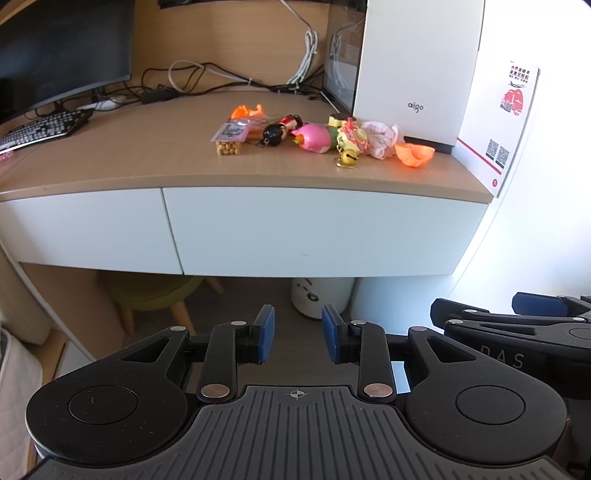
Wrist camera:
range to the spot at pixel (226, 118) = 17.8 in
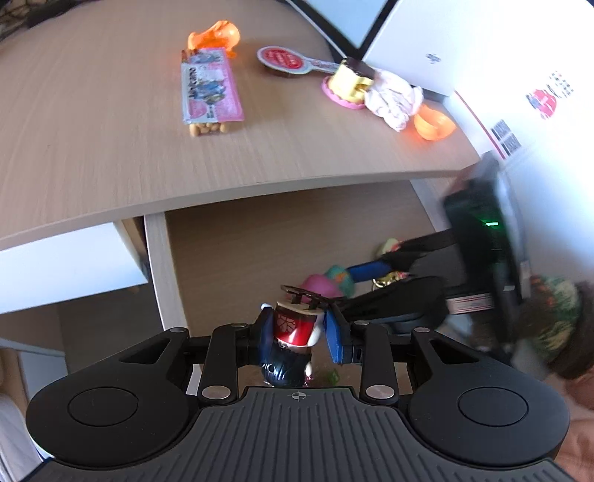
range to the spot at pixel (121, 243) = 7.2 in
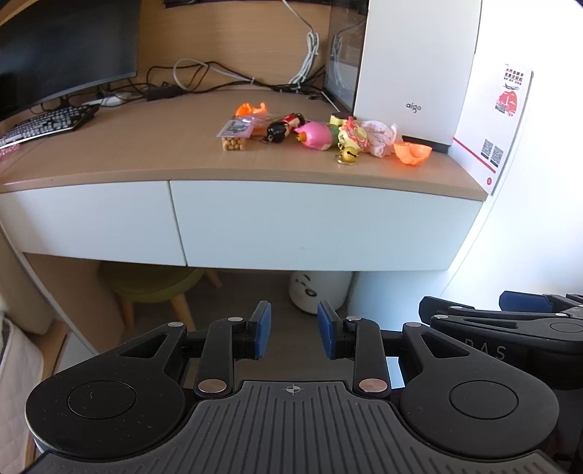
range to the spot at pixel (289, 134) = 15.5 in
